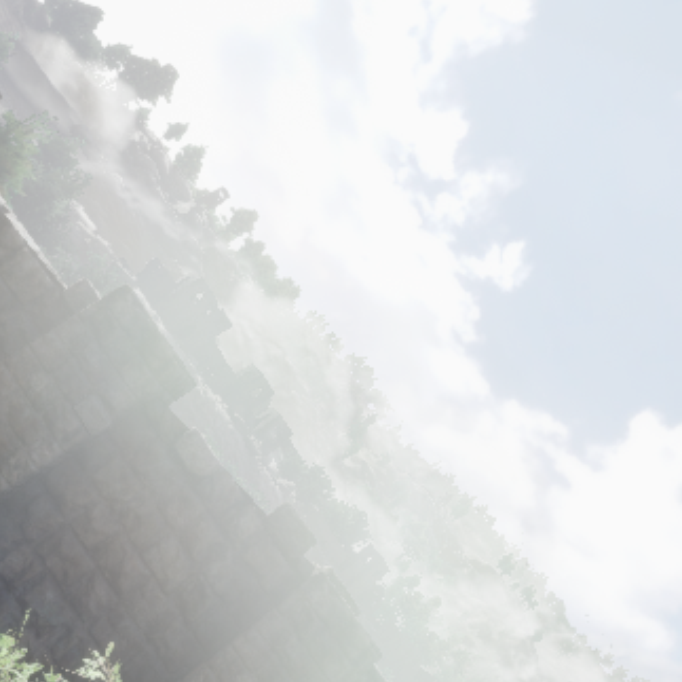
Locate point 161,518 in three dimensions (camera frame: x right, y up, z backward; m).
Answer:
(-2.20, -2.24, -8.43)

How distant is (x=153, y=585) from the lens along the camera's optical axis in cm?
822

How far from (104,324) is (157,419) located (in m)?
1.31

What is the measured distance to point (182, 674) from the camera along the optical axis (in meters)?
7.99

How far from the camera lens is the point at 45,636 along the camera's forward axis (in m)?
7.99

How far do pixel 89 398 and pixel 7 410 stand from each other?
0.91 meters

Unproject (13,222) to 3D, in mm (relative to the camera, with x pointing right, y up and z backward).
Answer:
(-4304, 1497, -9674)

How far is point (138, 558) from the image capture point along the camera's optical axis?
27.2 feet

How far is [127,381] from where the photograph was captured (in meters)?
8.42

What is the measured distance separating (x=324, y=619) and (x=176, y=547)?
203cm

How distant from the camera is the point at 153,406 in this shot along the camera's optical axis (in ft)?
28.8

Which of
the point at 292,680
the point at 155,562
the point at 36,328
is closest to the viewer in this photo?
the point at 292,680

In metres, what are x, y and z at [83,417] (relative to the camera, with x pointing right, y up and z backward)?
(-3.01, -0.95, -8.25)

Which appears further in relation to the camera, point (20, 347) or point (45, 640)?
point (20, 347)

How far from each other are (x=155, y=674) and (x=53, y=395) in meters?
3.53

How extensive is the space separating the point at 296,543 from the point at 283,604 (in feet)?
2.62

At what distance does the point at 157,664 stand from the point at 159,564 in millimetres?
1170

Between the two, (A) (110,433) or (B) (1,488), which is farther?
(A) (110,433)

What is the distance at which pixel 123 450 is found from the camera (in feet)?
28.2

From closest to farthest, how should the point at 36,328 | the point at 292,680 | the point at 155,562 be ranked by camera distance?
the point at 292,680
the point at 155,562
the point at 36,328

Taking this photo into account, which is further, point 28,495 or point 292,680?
point 28,495

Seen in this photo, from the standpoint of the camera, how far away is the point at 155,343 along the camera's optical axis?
8565mm

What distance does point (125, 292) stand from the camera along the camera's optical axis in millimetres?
8692
